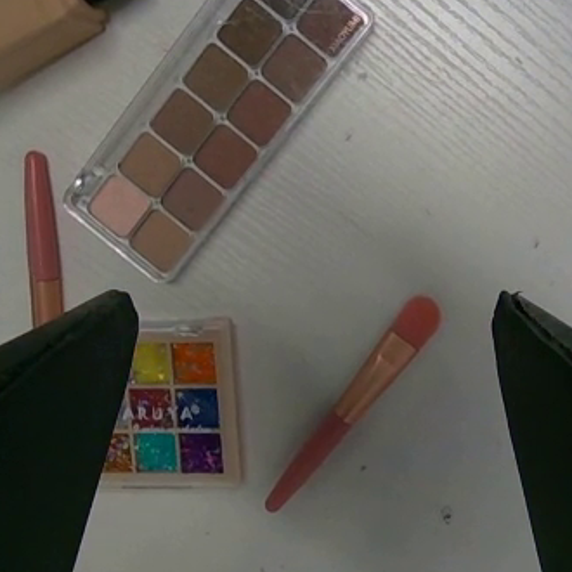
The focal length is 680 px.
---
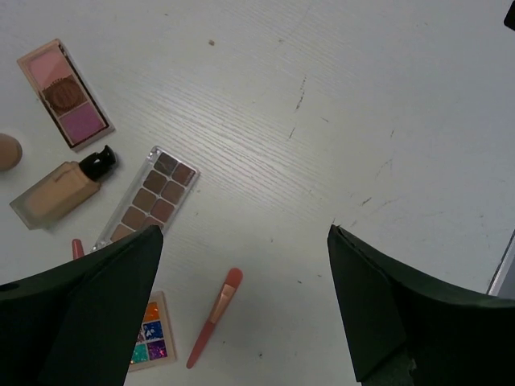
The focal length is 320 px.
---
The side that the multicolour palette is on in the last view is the left.
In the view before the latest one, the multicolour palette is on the left.
